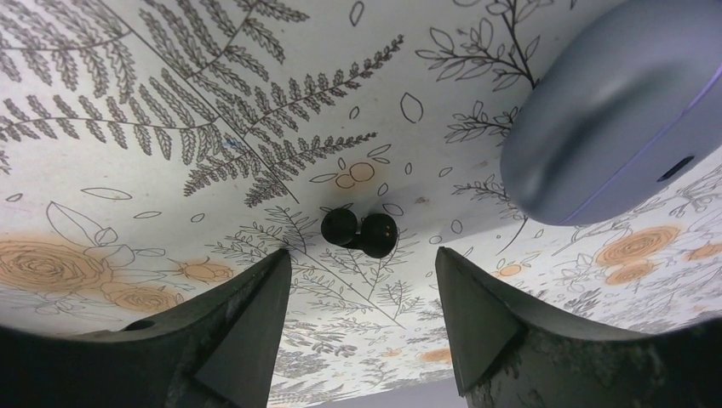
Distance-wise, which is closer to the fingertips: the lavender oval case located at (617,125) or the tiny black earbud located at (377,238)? the tiny black earbud
